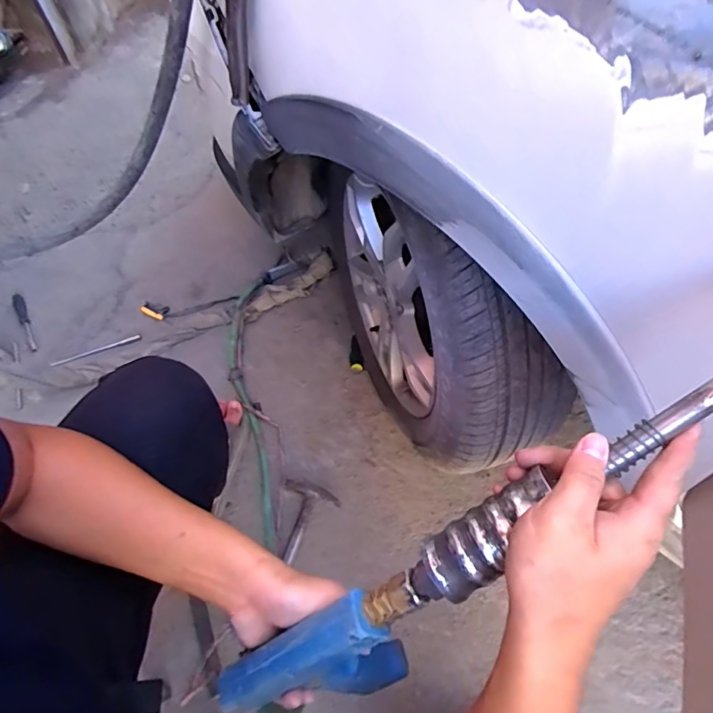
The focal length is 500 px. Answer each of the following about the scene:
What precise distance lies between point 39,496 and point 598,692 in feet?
2.90

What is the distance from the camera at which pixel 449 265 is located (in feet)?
1.83

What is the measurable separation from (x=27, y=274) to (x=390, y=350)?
0.99m

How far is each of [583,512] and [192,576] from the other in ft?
1.03

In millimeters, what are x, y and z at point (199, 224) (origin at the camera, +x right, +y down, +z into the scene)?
(-420, -355, 1346)

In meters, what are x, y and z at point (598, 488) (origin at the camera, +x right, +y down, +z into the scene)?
(0.140, 0.076, 0.290)

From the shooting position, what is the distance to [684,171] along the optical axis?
0.34 metres

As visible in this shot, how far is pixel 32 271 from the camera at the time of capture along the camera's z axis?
1.28 metres

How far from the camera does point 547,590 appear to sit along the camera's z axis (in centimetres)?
27.6

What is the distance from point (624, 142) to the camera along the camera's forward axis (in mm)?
354

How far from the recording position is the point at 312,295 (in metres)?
1.21

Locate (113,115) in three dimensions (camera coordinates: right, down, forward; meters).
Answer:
(-0.797, -0.789, 1.649)

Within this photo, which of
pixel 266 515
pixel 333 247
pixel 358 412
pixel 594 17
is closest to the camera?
pixel 594 17

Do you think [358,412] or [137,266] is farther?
[137,266]

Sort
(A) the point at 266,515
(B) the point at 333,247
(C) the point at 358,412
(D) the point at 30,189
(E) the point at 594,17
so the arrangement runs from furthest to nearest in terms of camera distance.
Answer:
(D) the point at 30,189, (B) the point at 333,247, (C) the point at 358,412, (A) the point at 266,515, (E) the point at 594,17

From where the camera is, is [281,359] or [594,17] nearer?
[594,17]

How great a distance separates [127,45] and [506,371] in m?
1.84

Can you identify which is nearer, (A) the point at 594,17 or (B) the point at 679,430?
(B) the point at 679,430

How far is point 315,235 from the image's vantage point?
123.9 centimetres

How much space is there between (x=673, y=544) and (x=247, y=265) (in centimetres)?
102.3

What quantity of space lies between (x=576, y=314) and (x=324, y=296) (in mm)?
817

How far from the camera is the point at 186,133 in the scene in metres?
1.52

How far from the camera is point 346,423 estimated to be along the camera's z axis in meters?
1.06
